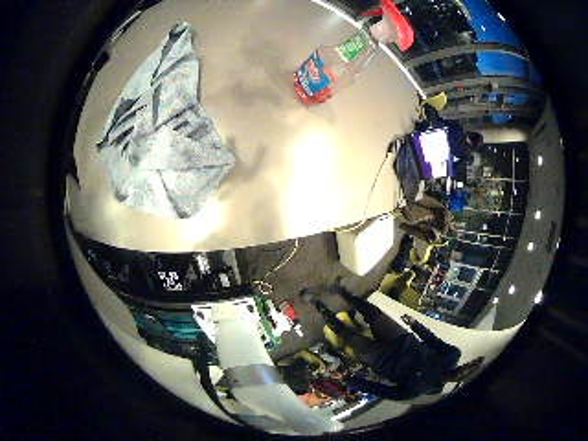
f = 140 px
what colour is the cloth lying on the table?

light grey

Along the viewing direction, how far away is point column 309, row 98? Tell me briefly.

Measured from the camera, point column 309, row 98 is 28.9 centimetres away.

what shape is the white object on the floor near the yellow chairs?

it's boxy, like a rectangular block.

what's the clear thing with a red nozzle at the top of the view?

a spray bottle

